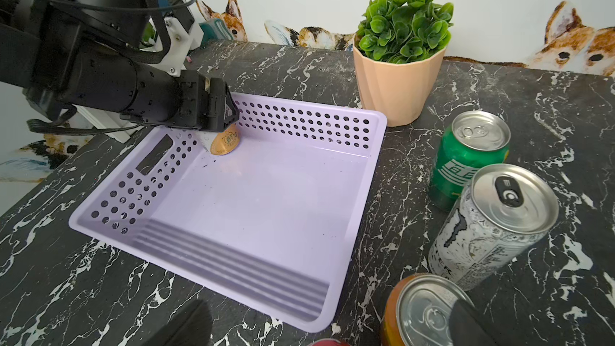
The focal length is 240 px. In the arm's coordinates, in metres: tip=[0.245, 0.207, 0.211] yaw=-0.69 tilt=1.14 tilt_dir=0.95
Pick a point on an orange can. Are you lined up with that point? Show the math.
Orange can: at (416, 336)
Going straight down, the gripper lands at: (349, 341)
Offset right in the image ≈ 0.045 m
Offset up in the image ≈ 0.002 m
Image right, in the arm's axes = (cos(yaw), sin(yaw)) = (cos(-0.69), sin(-0.69)) = (0.771, -0.637)
Image up, in the arm's axes = (-sin(yaw), cos(yaw)) = (0.637, 0.771)
Move = offset right · image right + offset up · image up = 0.045 · (0.771, -0.637) + 0.002 · (0.637, 0.771) = (0.036, -0.027) m
Target = tip + move = (0.245, 0.207) + (0.036, -0.027) = (0.281, 0.180) m
Distance to move = √(0.036² + (-0.027)²) = 0.045 m
Lined up (within 0.02 m)? 0.045 ≥ 0.02, so no
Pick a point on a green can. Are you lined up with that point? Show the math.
Green can: at (475, 138)
Going straight down, the gripper lands at: (349, 341)
Offset right in the image ≈ 0.136 m
Offset up in the image ≈ 0.162 m
Image right, in the arm's axes = (cos(yaw), sin(yaw)) = (cos(-0.69), sin(-0.69)) = (0.771, -0.637)
Image up, in the arm's axes = (-sin(yaw), cos(yaw)) = (0.637, 0.771)
Move = offset right · image right + offset up · image up = 0.136 · (0.771, -0.637) + 0.162 · (0.637, 0.771) = (0.208, 0.038) m
Target = tip + move = (0.245, 0.207) + (0.208, 0.038) = (0.453, 0.245) m
Distance to move = √(0.208² + 0.038²) = 0.211 m
Lined up (within 0.02 m)? 0.211 ≥ 0.02, so no
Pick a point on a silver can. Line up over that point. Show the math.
Silver can: at (504, 212)
Going straight down, the gripper lands at: (349, 341)
Offset right in the image ≈ 0.114 m
Offset up in the image ≈ 0.067 m
Image right, in the arm's axes = (cos(yaw), sin(yaw)) = (cos(-0.69), sin(-0.69)) = (0.771, -0.637)
Image up, in the arm's axes = (-sin(yaw), cos(yaw)) = (0.637, 0.771)
Move = offset right · image right + offset up · image up = 0.114 · (0.771, -0.637) + 0.067 · (0.637, 0.771) = (0.131, -0.021) m
Target = tip + move = (0.245, 0.207) + (0.131, -0.021) = (0.376, 0.186) m
Distance to move = √(0.131² + (-0.021)²) = 0.133 m
Lined up before the move (within 0.02 m)? 0.133 ≥ 0.02, so no
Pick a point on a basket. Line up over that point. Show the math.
Basket: at (245, 220)
Going straight down, the gripper lands at: (349, 341)
Offset right in the image ≈ -0.155 m
Offset up in the image ≈ 0.150 m
Image right, in the arm's axes = (cos(yaw), sin(yaw)) = (cos(-0.69), sin(-0.69)) = (0.771, -0.637)
Image up, in the arm's axes = (-sin(yaw), cos(yaw)) = (0.637, 0.771)
Move = offset right · image right + offset up · image up = -0.155 · (0.771, -0.637) + 0.150 · (0.637, 0.771) = (-0.024, 0.214) m
Target = tip + move = (0.245, 0.207) + (-0.024, 0.214) = (0.221, 0.421) m
Distance to move = √((-0.024)² + 0.214²) = 0.215 m
Lined up before the move (within 0.02 m)? 0.215 ≥ 0.02, so no
